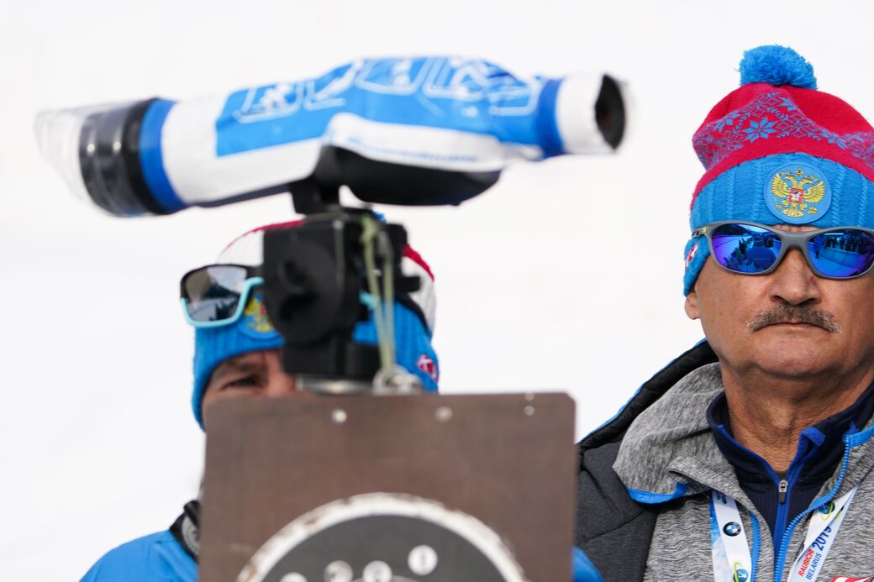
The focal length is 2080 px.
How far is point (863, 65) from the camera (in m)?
1.971
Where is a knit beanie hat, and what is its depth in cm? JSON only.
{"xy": [790, 159], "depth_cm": 160.6}
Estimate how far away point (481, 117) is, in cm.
109.0
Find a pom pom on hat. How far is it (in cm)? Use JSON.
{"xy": [776, 67], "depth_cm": 165.4}
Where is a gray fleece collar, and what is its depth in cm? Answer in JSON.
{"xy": [691, 444], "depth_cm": 164.8}
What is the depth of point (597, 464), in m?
1.676
